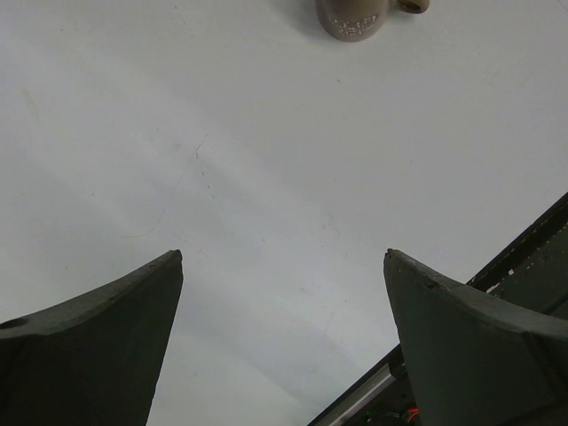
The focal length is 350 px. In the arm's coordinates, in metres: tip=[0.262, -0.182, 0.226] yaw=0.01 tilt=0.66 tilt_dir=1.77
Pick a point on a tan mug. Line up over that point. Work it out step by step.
Tan mug: pixel (350, 19)
Where the gripper would land: (317, 184)
Error right in the picture ~ 0.029 m
Error up in the picture ~ 0.137 m
Picture right, in the arm's axes = (cos(yaw), sin(yaw)) = (cos(0.01), sin(0.01)) = (1.000, 0.010)
Picture up, in the arm's axes = (-sin(yaw), cos(yaw)) = (-0.010, 1.000)
Move = error right * picture right + error up * picture up = 0.029 * (1.000, 0.010) + 0.137 * (-0.010, 1.000) = (0.028, 0.137) m
New position = tip + move = (0.262, -0.182) + (0.028, 0.137) = (0.290, -0.045) m
Distance to move = sqrt(0.028**2 + 0.137**2) = 0.140 m
Lined up already (within 0.02 m)? 0.140 >= 0.02, so no
